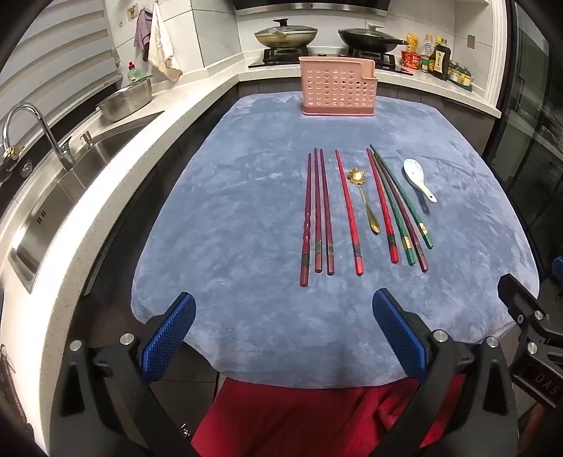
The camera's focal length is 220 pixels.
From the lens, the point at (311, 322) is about 20.7 cm away.
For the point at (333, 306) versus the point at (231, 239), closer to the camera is the point at (333, 306).
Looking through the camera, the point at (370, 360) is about 17.4 cm away.
